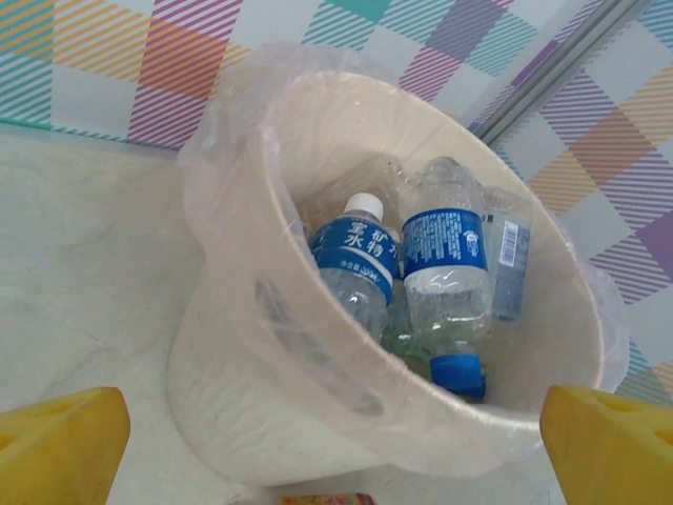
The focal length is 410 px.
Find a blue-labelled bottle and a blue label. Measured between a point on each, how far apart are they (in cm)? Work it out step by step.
Blue-labelled bottle: pixel (353, 249), depth ≈ 26.6 cm
Blue label: pixel (443, 237), depth ≈ 26.8 cm
Offset in the image plane ≈ 5.9 cm
Depth offset = 26.8 − 26.6 = 0.2 cm
Total distance = √(offset in the image plane² + depth offset²) = √(5.9² + 0.2²) = 5.9 cm
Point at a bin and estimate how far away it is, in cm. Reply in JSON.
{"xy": [286, 395], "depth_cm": 22.2}
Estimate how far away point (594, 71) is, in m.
0.654
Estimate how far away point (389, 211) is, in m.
0.333
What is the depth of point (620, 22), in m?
0.617
